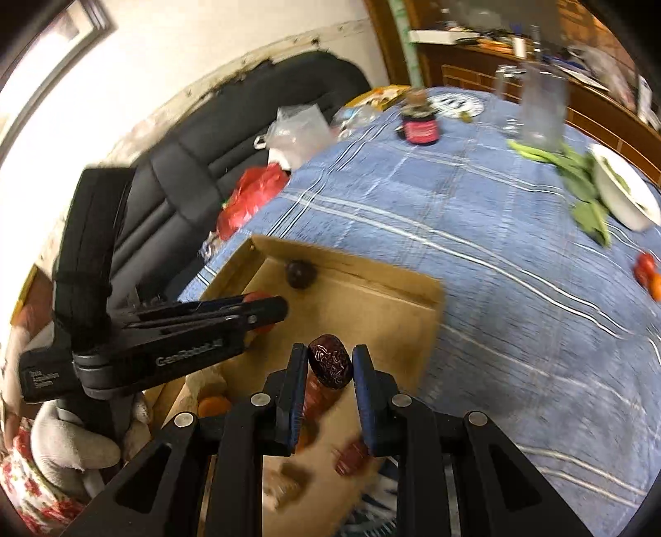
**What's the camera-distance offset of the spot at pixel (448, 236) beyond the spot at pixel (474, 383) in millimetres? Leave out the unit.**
70

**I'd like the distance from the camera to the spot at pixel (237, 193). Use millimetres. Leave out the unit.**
626

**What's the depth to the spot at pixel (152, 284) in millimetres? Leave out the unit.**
896

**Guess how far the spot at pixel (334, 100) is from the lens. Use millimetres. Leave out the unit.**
910

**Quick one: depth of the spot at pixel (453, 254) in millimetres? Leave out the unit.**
215

